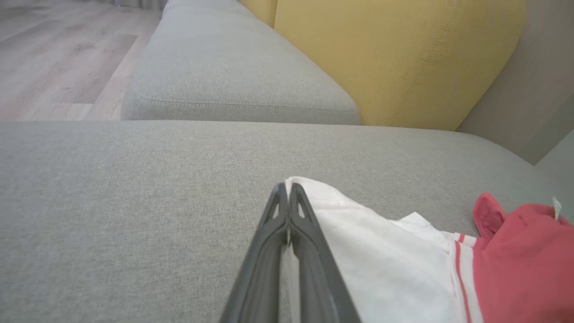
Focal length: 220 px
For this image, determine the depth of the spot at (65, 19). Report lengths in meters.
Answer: Measured from the camera, the spot at (65, 19) is 1.763m away.
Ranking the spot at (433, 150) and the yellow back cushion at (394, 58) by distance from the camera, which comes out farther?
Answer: Out of the spot at (433, 150) and the yellow back cushion at (394, 58), the one further from the camera is the yellow back cushion at (394, 58).
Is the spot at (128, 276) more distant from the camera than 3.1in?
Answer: yes
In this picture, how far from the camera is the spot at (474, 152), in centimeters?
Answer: From where the picture was taken, the spot at (474, 152) is about 41.0cm away.
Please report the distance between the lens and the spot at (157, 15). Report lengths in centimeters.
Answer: From where the picture was taken, the spot at (157, 15) is about 244.7cm away.
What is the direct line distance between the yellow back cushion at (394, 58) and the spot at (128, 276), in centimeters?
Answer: The 3D distance between the yellow back cushion at (394, 58) and the spot at (128, 276) comes to 64.2cm.
